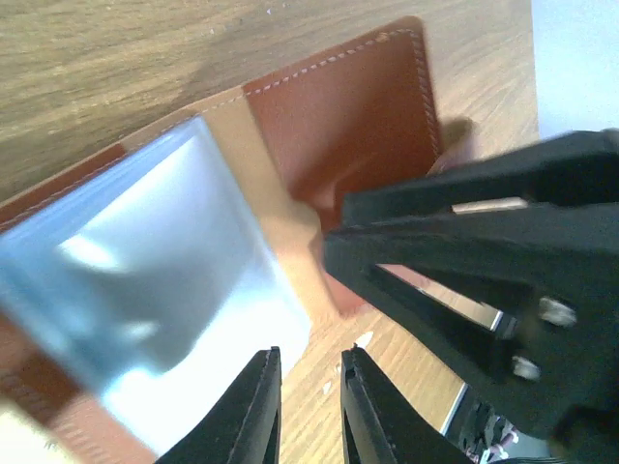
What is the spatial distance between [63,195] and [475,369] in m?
0.12

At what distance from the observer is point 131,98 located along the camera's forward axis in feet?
0.36

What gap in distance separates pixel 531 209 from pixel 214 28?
11.2cm

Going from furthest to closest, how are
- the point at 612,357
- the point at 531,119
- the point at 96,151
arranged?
the point at 531,119, the point at 96,151, the point at 612,357

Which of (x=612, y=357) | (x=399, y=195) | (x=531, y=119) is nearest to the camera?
(x=612, y=357)

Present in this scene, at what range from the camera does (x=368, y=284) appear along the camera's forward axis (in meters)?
0.12

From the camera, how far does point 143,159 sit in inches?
4.37

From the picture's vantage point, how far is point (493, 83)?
0.33 metres

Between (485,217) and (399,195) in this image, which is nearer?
(485,217)

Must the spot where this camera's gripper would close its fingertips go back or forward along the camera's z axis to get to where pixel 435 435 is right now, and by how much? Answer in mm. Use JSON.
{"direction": "back", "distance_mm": 40}

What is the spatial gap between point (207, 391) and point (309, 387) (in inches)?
2.24

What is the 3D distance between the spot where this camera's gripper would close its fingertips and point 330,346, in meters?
0.09

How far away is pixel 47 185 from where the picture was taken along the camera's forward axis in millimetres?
95

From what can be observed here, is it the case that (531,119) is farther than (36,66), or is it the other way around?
(531,119)

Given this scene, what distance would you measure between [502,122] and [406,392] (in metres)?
0.26

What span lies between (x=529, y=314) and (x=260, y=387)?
0.07 meters

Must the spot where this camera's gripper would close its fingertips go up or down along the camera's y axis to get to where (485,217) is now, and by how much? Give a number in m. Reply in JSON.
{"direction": "up", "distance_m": 0.039}

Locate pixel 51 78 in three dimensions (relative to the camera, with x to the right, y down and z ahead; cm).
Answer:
(-6.4, -3.9, 9.4)

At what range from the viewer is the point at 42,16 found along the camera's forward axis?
92 millimetres

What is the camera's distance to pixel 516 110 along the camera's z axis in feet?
1.25

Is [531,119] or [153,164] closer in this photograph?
[153,164]

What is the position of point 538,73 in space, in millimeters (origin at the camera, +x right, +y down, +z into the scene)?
(271, -191, 443)

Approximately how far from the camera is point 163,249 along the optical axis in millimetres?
117

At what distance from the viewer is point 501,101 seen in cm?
34.4

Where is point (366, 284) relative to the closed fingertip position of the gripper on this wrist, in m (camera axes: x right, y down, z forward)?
(0.017, -0.019, 0.020)

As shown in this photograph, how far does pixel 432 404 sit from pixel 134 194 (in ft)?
0.85

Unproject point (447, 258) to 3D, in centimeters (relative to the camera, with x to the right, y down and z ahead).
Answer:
(3.5, 0.6, 9.4)
